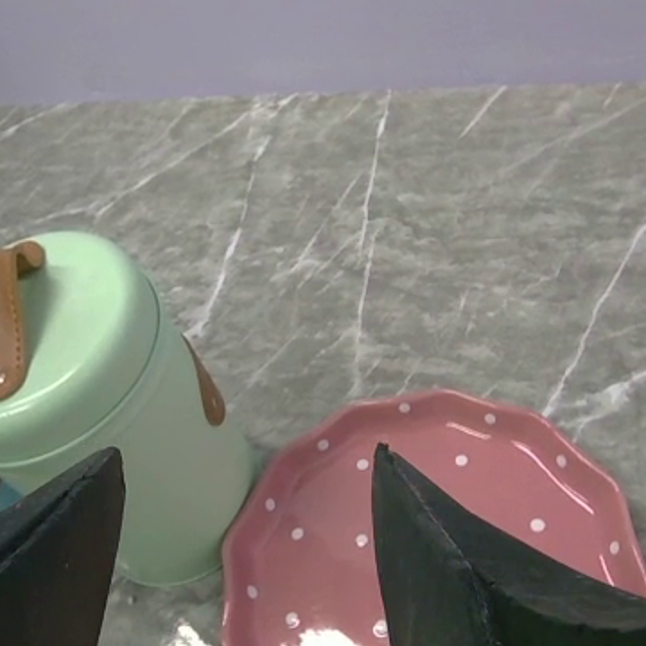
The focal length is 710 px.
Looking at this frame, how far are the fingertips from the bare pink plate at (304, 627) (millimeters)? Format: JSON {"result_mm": 220}
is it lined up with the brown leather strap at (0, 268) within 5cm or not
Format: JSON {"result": false}
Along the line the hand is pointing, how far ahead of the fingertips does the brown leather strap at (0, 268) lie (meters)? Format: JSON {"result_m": 0.13}
